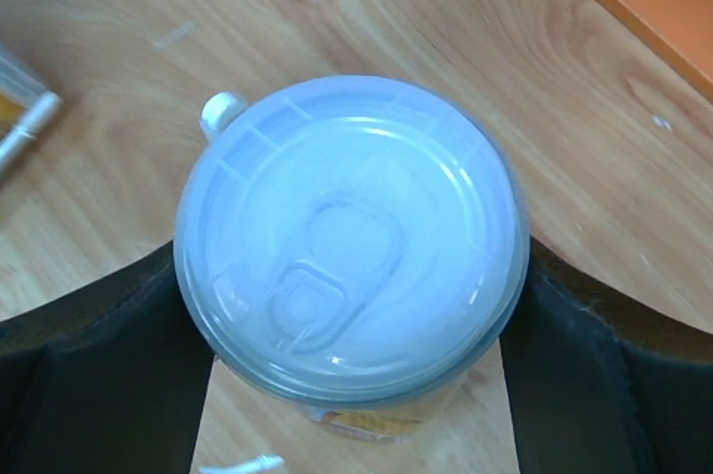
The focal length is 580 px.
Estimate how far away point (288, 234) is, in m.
0.10
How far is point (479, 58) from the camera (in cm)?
27.7
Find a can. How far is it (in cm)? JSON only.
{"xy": [352, 227], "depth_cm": 10.3}
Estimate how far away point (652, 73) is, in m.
0.28
